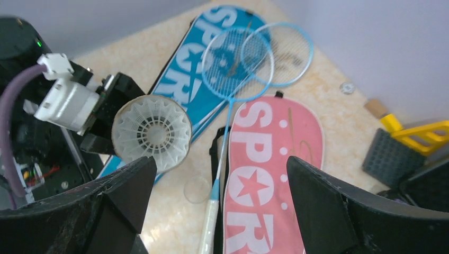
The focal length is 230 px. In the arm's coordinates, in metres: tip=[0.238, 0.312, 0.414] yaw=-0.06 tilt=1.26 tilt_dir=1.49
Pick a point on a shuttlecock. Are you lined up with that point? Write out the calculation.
Shuttlecock: pixel (151, 132)
Where the gripper would land, going straight down: (207, 204)
Offset right in the image ≈ -0.058 m
Offset up in the image ≈ 0.040 m
Image right, in the arm's axes = (cos(yaw), sin(yaw)) = (cos(-0.06), sin(-0.06)) = (0.998, -0.060)
Image up, in the arm's axes = (-sin(yaw), cos(yaw)) = (0.060, 0.998)
Move = offset right * image right + offset up * image up = -0.058 * (0.998, -0.060) + 0.040 * (0.060, 0.998) = (-0.055, 0.043) m
Goal = tip + move = (0.238, 0.312) + (-0.055, 0.043) = (0.183, 0.355) m
Distance to move = sqrt((-0.055)^2 + 0.043^2) = 0.070 m
Lined up (within 0.02 m)? 0.070 >= 0.02, so no
